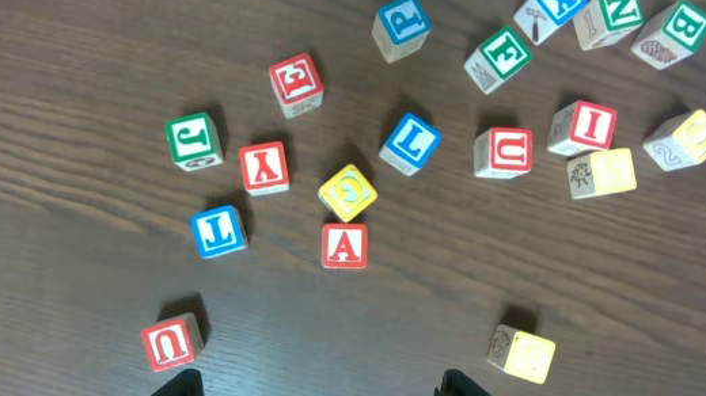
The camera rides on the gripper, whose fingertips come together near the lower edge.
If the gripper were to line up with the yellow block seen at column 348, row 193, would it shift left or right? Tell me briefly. Right, as far as I can tell.
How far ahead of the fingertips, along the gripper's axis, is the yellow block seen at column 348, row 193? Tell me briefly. 21.6 centimeters or so.
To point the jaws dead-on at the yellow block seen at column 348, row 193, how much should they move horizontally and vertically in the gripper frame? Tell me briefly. Move 2.2 centimeters to the right and 3.3 centimeters down.
